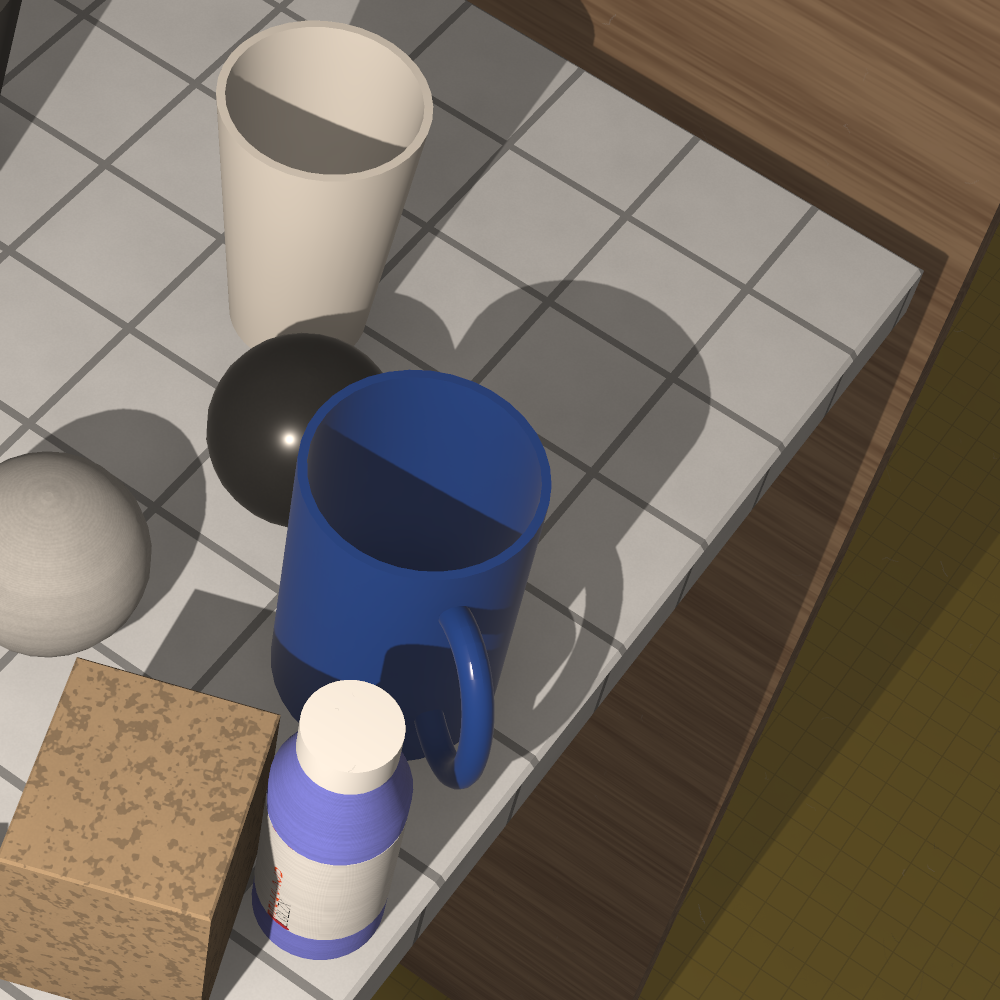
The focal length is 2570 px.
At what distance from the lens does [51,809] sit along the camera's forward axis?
2.388 feet

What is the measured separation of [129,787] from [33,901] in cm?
4.2

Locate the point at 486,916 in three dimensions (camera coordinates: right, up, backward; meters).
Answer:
(-0.009, -0.273, -1.683)

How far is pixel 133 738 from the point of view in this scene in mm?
744

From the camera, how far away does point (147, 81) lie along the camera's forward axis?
3.283ft

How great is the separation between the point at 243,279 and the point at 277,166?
0.075 m

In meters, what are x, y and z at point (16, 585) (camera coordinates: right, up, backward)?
(-0.151, -0.027, -0.801)

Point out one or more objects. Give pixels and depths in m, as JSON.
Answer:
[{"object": "ball", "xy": [67, 554], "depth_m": 0.802}, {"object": "bottle", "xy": [333, 823], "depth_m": 0.734}]

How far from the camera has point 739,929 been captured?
1.864 meters

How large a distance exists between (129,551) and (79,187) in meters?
0.205

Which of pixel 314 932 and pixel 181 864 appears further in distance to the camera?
pixel 314 932

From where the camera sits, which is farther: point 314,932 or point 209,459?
point 209,459

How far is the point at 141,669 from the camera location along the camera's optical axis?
0.852 m

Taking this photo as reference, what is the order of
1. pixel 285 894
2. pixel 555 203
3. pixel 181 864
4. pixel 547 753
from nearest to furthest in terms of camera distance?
pixel 181 864 → pixel 285 894 → pixel 547 753 → pixel 555 203

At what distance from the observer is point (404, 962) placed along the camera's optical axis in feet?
5.920

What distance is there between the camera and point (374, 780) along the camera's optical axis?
0.723m

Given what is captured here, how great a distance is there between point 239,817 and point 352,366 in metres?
0.184

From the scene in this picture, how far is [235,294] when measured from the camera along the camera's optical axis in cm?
91.7
